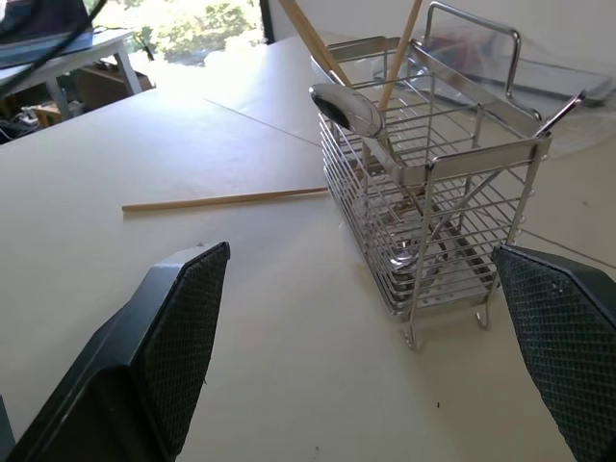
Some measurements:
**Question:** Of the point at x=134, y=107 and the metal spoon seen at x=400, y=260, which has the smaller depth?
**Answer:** metal spoon seen at x=400, y=260

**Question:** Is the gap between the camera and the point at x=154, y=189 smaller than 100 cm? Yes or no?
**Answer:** Yes

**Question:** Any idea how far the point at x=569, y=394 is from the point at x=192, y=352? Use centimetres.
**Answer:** 7.3

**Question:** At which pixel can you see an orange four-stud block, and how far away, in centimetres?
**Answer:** Not in view

